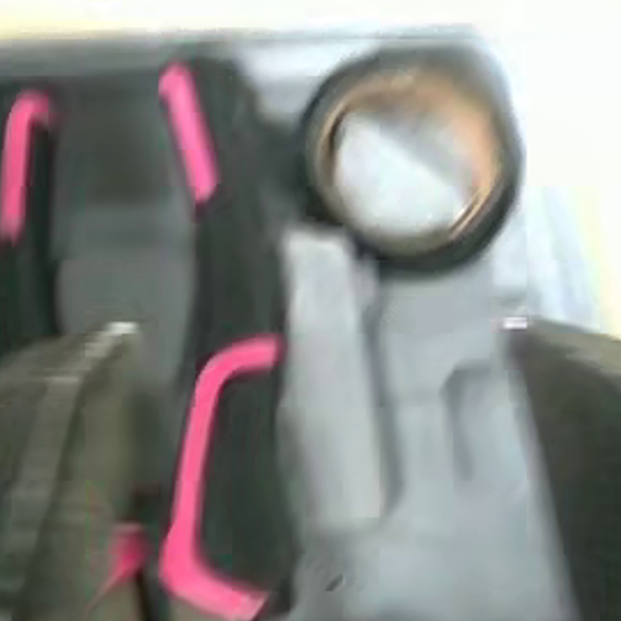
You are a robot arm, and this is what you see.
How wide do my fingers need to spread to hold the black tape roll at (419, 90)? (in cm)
4.3
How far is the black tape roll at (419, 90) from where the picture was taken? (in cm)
17.8
